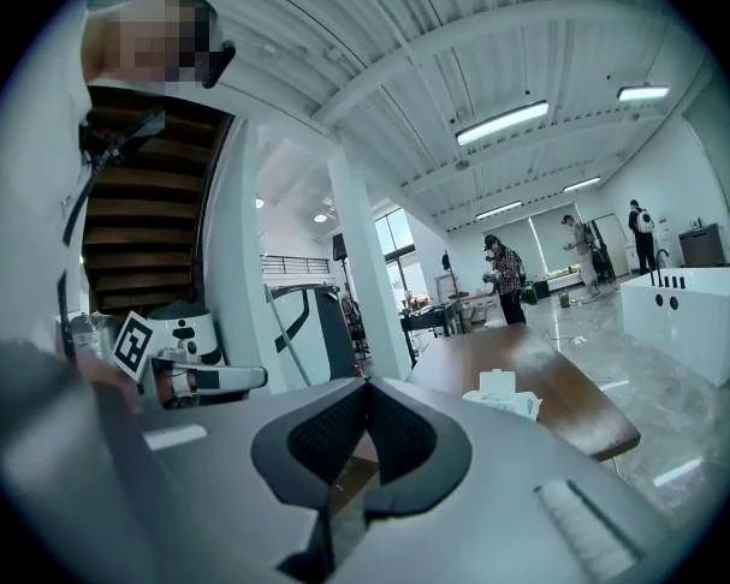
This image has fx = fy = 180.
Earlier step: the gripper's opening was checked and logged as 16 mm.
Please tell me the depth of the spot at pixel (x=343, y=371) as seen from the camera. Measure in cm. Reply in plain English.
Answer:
That's 143 cm.
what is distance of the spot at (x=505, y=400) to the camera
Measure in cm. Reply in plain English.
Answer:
Looks like 30 cm.
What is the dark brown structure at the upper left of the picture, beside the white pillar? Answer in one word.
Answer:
Stairs
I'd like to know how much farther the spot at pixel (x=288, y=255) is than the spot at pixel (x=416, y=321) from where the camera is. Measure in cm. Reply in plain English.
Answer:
I'd say 524 cm.
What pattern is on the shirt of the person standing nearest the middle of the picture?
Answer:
A plaid check
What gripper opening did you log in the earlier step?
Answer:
The logged gripper opening was 16 mm.
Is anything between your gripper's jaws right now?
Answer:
No, your gripper isn't holding anything.
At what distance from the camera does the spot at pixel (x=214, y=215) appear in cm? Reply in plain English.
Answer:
About 140 cm from the camera.
